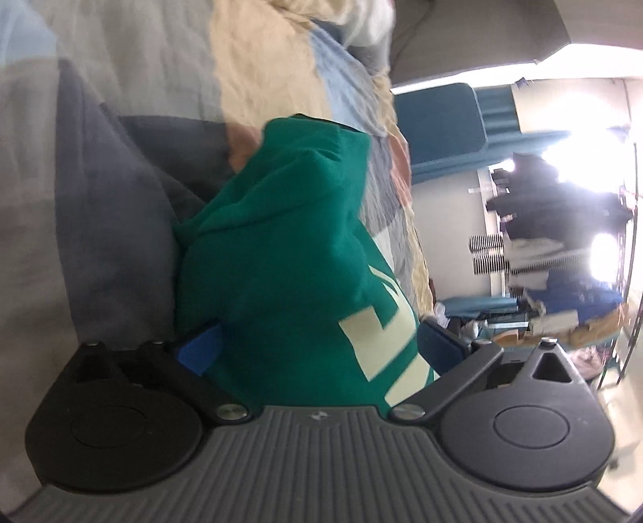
<question>At what distance from the camera does the bed quilt @ x=121, y=201 appear in cm? Return JSON.</question>
<answer>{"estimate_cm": 9.8}</answer>
<question>Give me the depth of the spot at x=196, y=300. [cm] Return JSON.</question>
<answer>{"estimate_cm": 13.3}</answer>
<question>Tell me the distance between the camera and the spot at x=486, y=441. [cm] Return JSON.</question>
<answer>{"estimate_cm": 4.6}</answer>
<question>Has the spot at x=240, y=294 got more than 30 cm of space between it and the camera? Return JSON.</question>
<answer>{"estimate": false}</answer>
<question>Give me the range from the camera to the spot at x=411, y=289. [cm] Return JSON.</question>
<answer>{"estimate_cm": 71.5}</answer>
<question>Answer this for the image: the spot at x=316, y=178 closer to the camera than the spot at x=329, y=10? Return JSON.</question>
<answer>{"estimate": true}</answer>
<question>90 cm — is the spot at x=515, y=219 closer than that to the camera? Return JSON.</question>
<answer>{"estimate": false}</answer>
